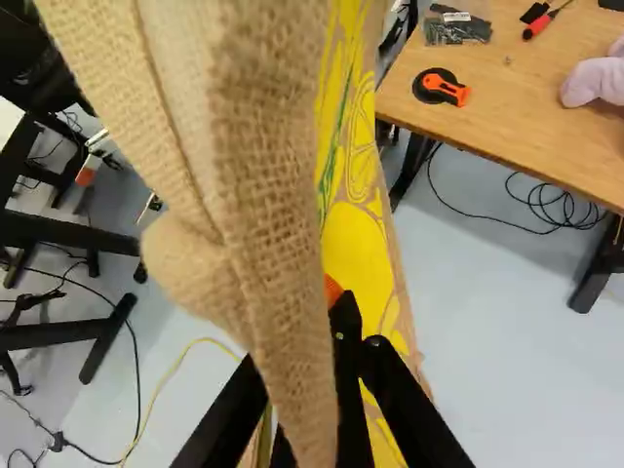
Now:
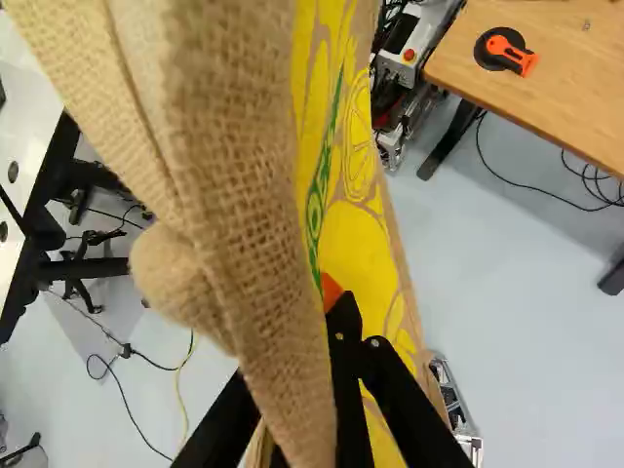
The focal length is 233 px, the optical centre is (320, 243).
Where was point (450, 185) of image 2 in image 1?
[412, 220]
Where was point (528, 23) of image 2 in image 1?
[457, 63]
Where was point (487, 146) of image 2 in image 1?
[439, 184]
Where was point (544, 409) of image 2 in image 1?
[550, 450]
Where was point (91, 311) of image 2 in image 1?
[17, 393]
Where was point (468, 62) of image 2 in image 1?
[409, 99]
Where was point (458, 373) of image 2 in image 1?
[454, 423]
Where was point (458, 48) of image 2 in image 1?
[398, 87]
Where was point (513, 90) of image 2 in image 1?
[452, 118]
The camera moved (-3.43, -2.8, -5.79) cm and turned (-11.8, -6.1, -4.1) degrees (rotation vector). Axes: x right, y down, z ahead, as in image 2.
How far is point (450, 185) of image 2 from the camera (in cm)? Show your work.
Match in image 1: (412, 220)
Lens distortion: small
With the camera's turn undone = (412, 220) rotated by (11.8, 6.1, 4.1) degrees = (450, 176)
Shift in y = 176 - 185 = -9 px, too small to triangulate
Estimated depth ≈ 110.5 cm
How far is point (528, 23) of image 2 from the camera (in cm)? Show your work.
Match in image 1: (457, 63)
Lens distortion: too large to triangulate
Estimated depth ≈ 44.0 cm
